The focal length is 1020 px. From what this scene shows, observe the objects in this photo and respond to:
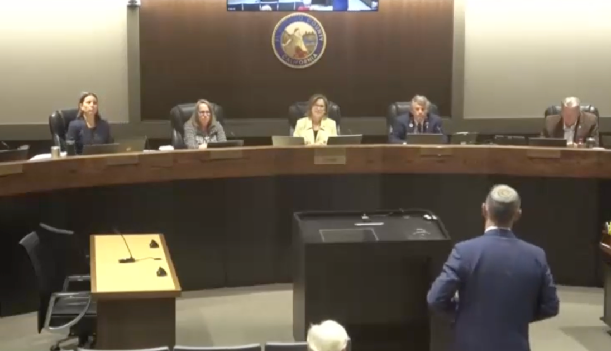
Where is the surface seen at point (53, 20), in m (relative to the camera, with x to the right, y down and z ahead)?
(-2.60, -1.60, 10.57)

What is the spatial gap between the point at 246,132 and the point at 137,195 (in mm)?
3087

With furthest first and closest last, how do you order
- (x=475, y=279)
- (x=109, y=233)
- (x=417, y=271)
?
(x=109, y=233) > (x=417, y=271) > (x=475, y=279)

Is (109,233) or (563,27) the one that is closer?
(109,233)

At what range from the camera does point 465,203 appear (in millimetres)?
8266

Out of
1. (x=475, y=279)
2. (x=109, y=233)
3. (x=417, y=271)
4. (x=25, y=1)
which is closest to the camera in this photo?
(x=475, y=279)

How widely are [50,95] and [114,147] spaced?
3.15m

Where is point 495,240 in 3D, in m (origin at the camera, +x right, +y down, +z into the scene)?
(0.81, 0.28, 4.37)

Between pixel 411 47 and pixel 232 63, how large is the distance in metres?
1.94

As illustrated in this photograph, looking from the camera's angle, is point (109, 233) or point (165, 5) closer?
point (109, 233)

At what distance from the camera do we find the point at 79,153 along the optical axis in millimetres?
8502

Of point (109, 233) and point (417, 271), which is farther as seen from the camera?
point (109, 233)

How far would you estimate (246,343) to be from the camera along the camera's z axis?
22.7 ft

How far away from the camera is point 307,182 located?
8189mm

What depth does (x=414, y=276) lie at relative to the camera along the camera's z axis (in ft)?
21.1

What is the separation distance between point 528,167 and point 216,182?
8.07ft

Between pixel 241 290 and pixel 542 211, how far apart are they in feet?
8.18

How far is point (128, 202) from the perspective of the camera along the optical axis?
25.9 feet

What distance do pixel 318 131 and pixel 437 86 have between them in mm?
2686

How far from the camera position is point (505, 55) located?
11.3 metres

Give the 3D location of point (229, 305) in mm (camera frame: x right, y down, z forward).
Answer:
(-580, 988, 7809)

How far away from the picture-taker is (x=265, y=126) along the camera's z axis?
10.9 meters

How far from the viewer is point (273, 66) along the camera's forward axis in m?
10.9
